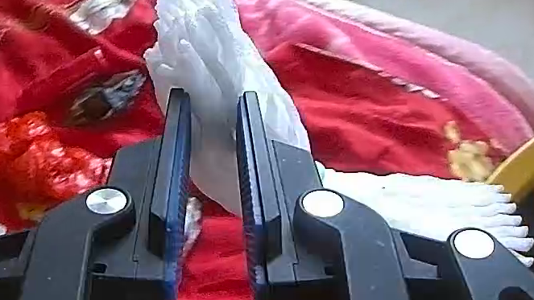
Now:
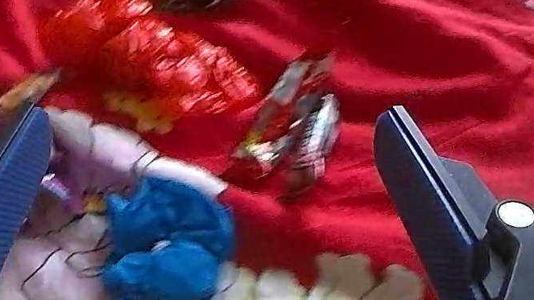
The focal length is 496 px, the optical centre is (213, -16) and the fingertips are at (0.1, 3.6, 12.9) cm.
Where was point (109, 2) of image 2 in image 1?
[15, 126]
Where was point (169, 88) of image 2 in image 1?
[65, 198]
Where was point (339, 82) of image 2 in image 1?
[200, 185]
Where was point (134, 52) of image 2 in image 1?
[34, 170]
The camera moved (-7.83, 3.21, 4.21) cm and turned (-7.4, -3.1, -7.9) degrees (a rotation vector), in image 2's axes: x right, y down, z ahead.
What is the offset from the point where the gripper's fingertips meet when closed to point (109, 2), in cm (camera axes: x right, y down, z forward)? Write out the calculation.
Match in image 1: (15, 126)
Lens distortion: too large to triangulate
Depth ≈ 34.1 cm
Right of the camera ≈ -7.3 cm
Down from the camera ≈ 1.3 cm
From the fingertips = (right, down, depth) - fingertips = (-7.3, 1.3, 34.1) - (0.1, 3.6, 12.9) = (-7.4, -2.3, 21.2) cm
Between the fingers? no
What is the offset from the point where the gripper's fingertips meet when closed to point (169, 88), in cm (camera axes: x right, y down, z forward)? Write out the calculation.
Match in image 1: (65, 198)
Lens distortion: too large to triangulate
Depth ≈ 29.5 cm
Right of the camera = (x - centre x) · depth / focal length = (169 - 213) · 29.5 / 496 = -2.6 cm
Down from the camera = (y - centre y) · depth / focal length = (88 - (-16)) · 29.5 / 496 = 6.2 cm
From the fingertips = (right, down, depth) - fingertips = (-2.6, 6.2, 29.5) - (0.1, 3.6, 12.9) = (-2.7, 2.6, 16.6) cm
Between the fingers? no
